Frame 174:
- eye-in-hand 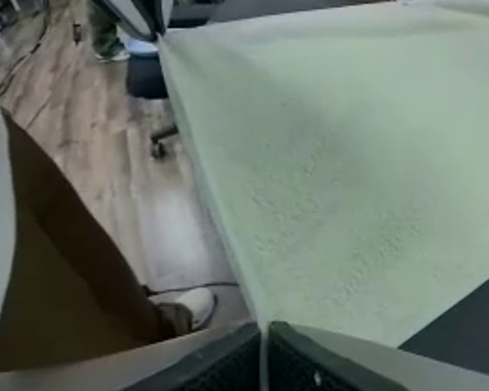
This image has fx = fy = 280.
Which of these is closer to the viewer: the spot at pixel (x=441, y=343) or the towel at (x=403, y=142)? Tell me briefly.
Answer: the spot at pixel (x=441, y=343)
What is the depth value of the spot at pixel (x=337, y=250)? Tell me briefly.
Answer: Its depth is about 13.5 centimeters.
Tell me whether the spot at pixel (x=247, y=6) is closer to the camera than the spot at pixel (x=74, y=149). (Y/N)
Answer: Y
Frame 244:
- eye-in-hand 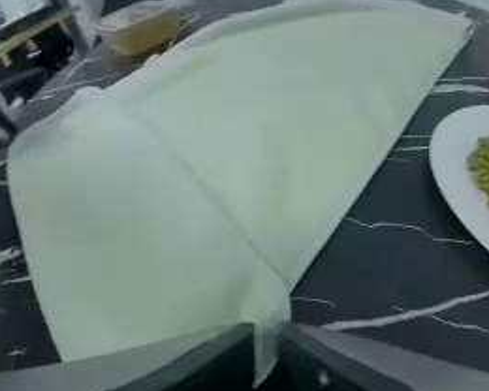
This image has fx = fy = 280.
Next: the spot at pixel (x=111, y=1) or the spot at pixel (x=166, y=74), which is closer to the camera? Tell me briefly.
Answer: It's the spot at pixel (x=166, y=74).
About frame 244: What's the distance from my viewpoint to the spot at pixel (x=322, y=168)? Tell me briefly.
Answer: That's 16.9 centimeters.
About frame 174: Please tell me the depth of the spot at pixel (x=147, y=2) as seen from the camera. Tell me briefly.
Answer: About 23.8 centimeters.
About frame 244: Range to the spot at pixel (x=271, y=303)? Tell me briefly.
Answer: Depth: 12.5 centimeters.
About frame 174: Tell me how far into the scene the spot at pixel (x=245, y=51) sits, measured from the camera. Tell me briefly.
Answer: About 23.7 centimeters from the camera.
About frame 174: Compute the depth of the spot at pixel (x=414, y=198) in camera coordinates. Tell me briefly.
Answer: About 14.3 centimeters.
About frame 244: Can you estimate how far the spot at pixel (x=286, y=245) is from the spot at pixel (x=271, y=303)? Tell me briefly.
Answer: My estimate is 3.2 centimeters.
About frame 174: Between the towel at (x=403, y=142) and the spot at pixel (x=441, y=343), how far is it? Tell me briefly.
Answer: Straight line: 11.8 centimeters.
